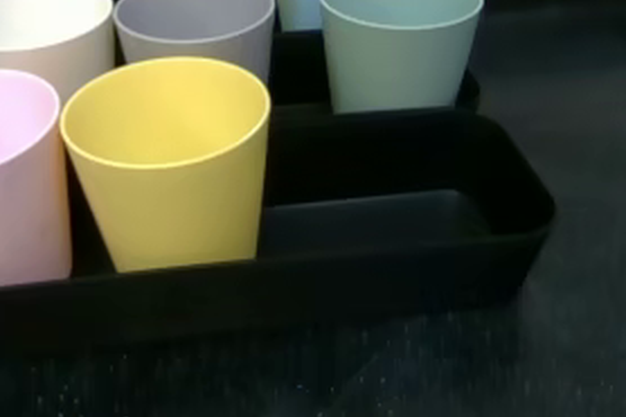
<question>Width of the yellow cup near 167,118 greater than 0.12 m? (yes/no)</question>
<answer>No</answer>
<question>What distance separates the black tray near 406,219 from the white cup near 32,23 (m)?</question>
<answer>0.205 m</answer>
